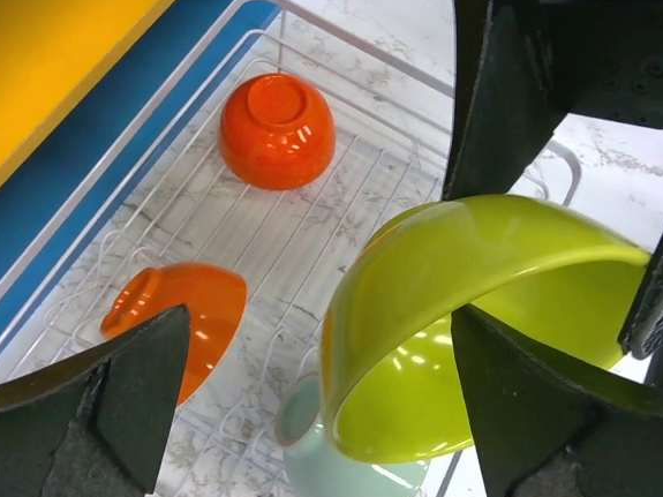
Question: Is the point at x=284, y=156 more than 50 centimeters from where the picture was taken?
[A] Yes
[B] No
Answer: [B]

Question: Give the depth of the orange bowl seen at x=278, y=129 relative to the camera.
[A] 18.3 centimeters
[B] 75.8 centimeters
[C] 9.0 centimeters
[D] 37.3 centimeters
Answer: [D]

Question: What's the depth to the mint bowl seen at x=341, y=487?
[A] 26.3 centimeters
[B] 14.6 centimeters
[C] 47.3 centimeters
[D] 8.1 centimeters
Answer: [A]

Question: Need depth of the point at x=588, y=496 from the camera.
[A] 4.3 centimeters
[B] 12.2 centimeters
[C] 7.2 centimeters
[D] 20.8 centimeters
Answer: [C]

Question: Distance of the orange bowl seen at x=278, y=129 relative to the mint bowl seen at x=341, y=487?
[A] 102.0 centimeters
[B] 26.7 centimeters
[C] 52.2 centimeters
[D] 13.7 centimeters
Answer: [B]

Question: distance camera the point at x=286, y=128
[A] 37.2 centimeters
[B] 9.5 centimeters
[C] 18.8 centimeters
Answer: [A]

